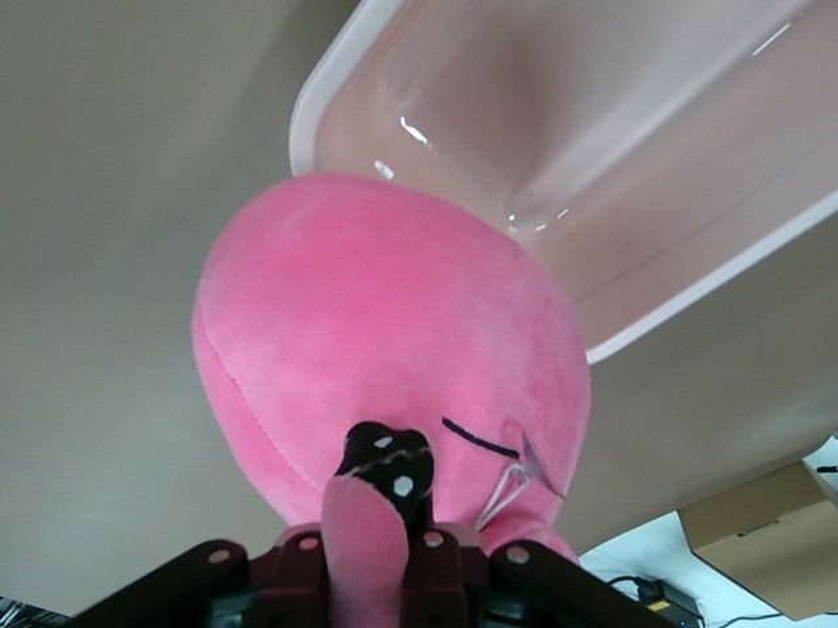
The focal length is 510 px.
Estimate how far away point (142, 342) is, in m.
0.52
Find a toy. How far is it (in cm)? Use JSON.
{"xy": [362, 306], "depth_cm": 17.9}
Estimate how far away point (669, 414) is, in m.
0.56
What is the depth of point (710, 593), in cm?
82.9
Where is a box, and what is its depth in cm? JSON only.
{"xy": [766, 533], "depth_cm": 60.3}
